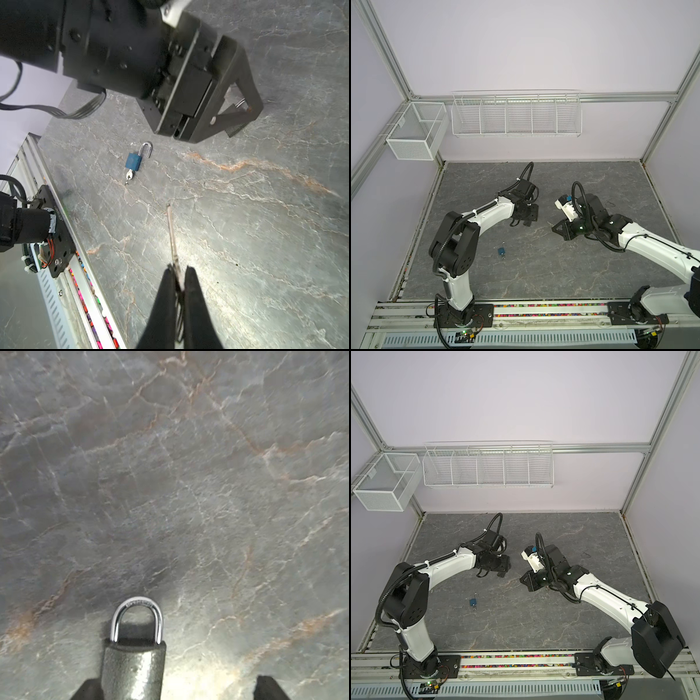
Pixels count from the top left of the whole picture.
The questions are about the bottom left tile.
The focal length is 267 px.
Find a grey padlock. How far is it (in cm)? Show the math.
Pixel: (134, 671)
Edge pixels: (103, 648), (165, 654)
Size in the image = √((165 - 103)² + (654 - 648)²) = 62 px
Real size ≈ 3.2 cm
Distance = focal length × real size / size in the image = 267 × 3.2 / 62 = 13.8 cm
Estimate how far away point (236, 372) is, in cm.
14.8
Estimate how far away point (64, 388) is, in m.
0.131
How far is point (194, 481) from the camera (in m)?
0.147
